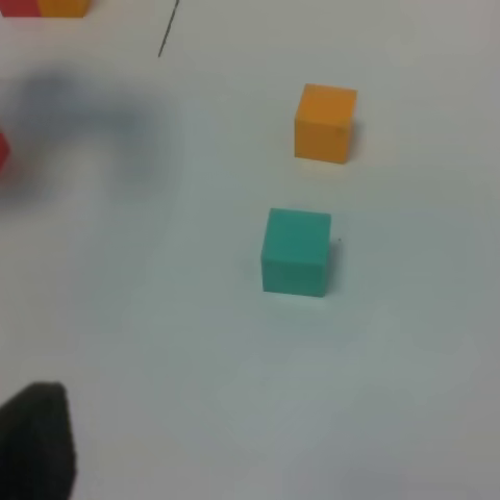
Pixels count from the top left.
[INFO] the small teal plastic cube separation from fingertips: 271 millimetres.
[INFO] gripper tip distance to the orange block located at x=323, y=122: 361 millimetres.
